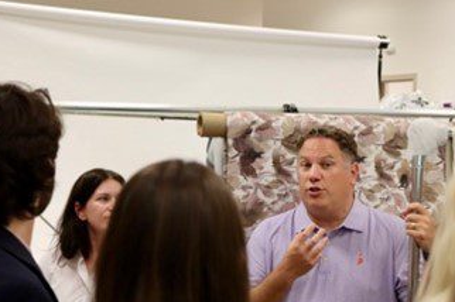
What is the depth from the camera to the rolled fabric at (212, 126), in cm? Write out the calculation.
Edge pixels: (196, 125), (227, 125)
Real size across the line of sight ≈ 9.0 cm
Apparent size = 227 − 196 = 31 px
Focal length ≈ 1140 px
Depth = focal length × real size ÷ apparent size = 1140 × 9.0 ÷ 31 = 331.0 cm
